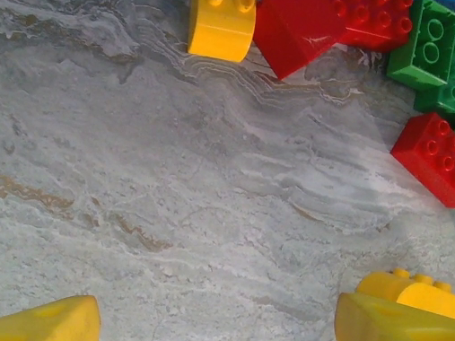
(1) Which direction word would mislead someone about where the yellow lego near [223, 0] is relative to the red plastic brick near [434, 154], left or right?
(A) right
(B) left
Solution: (A)
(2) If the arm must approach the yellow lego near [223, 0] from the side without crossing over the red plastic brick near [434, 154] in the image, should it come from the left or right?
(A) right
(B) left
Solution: (B)
